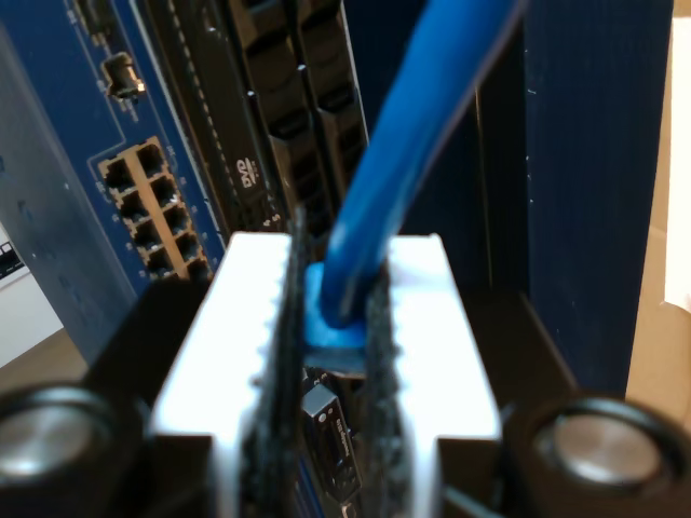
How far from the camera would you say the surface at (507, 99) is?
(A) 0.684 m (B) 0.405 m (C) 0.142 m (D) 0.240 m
(B) 0.405 m

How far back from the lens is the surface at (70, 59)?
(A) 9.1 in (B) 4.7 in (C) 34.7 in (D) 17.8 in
(A) 9.1 in

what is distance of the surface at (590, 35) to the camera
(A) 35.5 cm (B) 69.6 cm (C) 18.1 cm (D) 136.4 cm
(A) 35.5 cm

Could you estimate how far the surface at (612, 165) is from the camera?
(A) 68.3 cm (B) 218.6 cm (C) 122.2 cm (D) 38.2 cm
(D) 38.2 cm

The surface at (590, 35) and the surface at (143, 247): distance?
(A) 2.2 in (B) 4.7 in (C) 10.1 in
(C) 10.1 in

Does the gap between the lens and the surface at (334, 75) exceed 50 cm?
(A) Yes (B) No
(B) No

